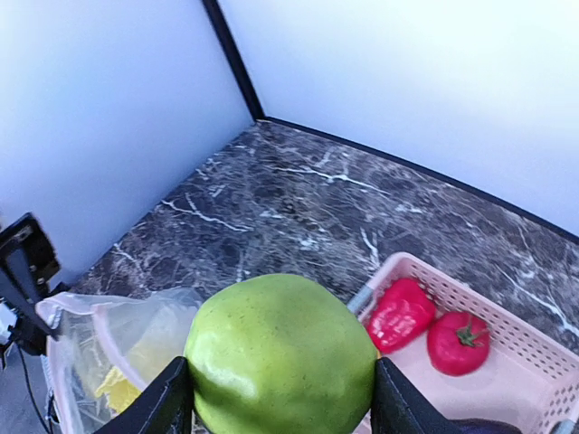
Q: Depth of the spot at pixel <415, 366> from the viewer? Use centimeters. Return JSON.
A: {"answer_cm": 33.4}
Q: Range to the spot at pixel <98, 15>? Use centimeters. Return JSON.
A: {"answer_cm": 47.8}
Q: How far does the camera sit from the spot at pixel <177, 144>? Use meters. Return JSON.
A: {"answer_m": 0.747}
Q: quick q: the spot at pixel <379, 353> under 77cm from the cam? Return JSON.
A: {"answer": true}
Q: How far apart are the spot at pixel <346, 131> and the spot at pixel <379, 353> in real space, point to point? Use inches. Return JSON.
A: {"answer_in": 19.7}
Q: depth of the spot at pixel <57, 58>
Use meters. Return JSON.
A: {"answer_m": 0.460}
